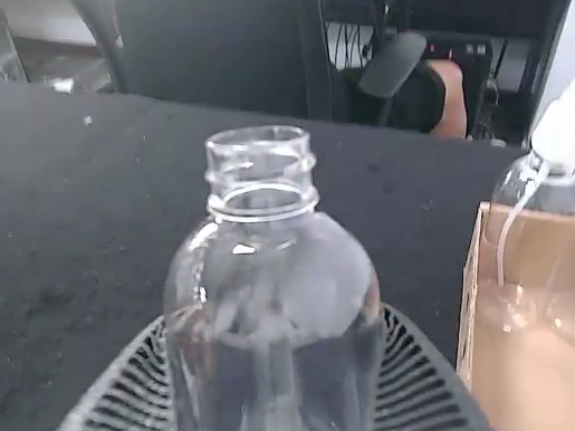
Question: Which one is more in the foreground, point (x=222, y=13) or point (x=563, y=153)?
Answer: point (x=563, y=153)

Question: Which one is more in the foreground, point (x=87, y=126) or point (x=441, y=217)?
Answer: point (x=441, y=217)

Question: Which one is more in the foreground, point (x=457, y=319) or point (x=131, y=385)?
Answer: point (x=131, y=385)

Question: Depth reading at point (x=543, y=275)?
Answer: about 27.1cm

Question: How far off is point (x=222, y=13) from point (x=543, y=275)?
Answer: about 59.5cm

